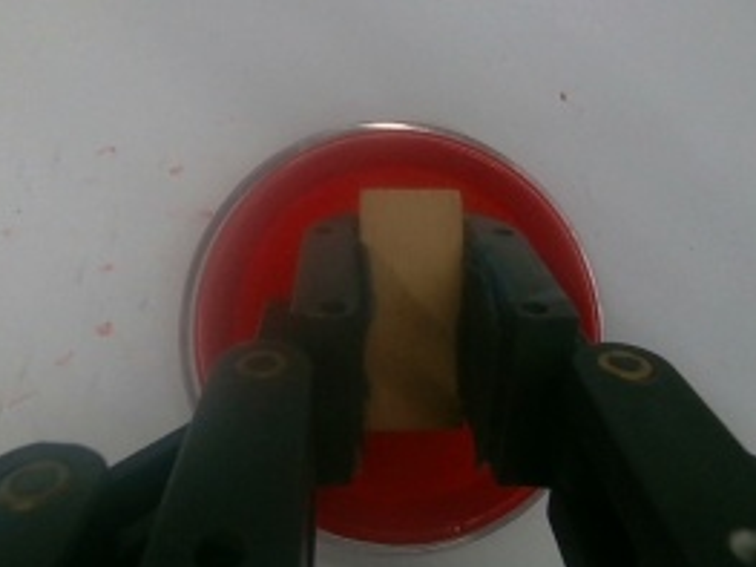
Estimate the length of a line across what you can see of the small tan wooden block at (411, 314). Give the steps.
True span ≈ 3.6 cm
Edge pixels: (411, 191), (411, 427)
Span in pixels = 427 − 191 = 236 px
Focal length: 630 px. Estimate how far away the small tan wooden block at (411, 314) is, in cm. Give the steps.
Distance from the camera = focal length × true span ÷ span in pixels = 630 × 3.6 ÷ 236 = 9.6 cm
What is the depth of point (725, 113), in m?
0.15
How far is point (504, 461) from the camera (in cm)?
7.9
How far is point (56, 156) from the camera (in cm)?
12.8
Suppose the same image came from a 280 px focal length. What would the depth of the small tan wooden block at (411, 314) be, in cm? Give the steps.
Distance from the camera = focal length × true span ÷ span in pixels = 280 × 3.6 ÷ 236 = 4.3 cm
